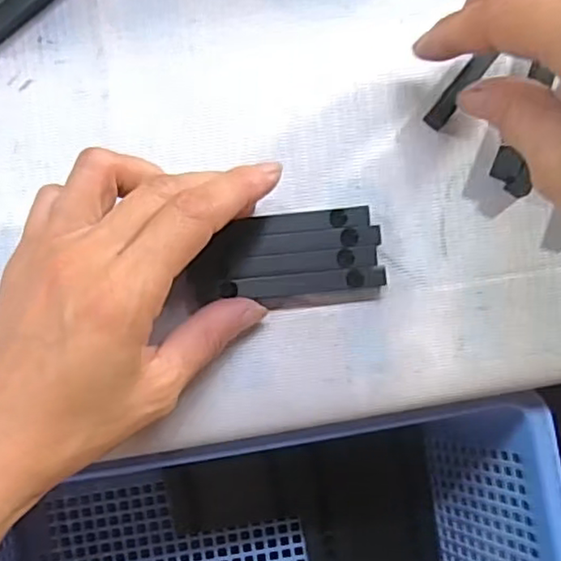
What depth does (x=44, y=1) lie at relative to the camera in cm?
25.6

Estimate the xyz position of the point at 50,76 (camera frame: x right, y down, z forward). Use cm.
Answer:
(-9.3, -8.2, 25.5)

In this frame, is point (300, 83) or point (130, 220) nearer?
point (130, 220)

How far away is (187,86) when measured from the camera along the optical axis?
10.36 inches

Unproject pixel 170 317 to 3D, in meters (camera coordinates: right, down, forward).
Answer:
(-0.045, 0.015, 0.252)

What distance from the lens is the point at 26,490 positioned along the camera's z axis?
19.5 cm

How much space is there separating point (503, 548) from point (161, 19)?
0.983ft

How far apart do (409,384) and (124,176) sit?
0.141m

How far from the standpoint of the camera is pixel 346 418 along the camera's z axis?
266 mm

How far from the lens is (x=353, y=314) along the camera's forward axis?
0.266 meters

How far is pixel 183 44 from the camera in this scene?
26.4 cm

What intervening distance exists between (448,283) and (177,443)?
13.0 centimetres

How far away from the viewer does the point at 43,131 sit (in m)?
0.253

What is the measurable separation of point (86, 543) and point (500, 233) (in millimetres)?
278

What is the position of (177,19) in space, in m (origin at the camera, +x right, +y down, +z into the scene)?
(-0.043, -0.103, 0.265)

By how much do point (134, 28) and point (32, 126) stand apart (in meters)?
0.056

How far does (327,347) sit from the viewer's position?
0.863 feet

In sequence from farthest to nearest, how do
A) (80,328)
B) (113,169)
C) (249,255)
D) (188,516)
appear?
(188,516)
(249,255)
(113,169)
(80,328)

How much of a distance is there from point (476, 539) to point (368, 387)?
0.493 feet

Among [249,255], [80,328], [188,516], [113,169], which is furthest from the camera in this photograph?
[188,516]

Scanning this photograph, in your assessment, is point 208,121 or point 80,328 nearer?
point 80,328

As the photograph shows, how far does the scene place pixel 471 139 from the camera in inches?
10.99

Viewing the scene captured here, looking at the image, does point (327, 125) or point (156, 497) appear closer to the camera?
point (327, 125)
